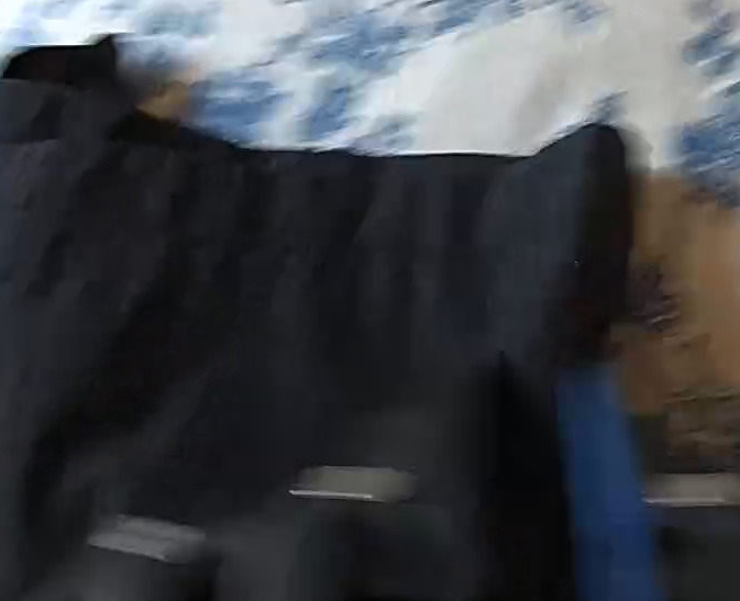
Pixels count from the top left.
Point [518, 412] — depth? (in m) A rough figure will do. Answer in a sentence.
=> Looking through the camera, point [518, 412] is about 0.12 m away.
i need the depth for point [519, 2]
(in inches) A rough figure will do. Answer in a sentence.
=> Point [519, 2] is at a depth of 7 in.
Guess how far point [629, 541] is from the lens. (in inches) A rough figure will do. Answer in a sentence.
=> Point [629, 541] sits 3 in from the camera.
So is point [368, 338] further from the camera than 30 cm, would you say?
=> No
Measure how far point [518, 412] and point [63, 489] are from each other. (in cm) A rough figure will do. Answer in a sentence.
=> Between point [518, 412] and point [63, 489], the distance is 12 cm.
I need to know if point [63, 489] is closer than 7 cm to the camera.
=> No
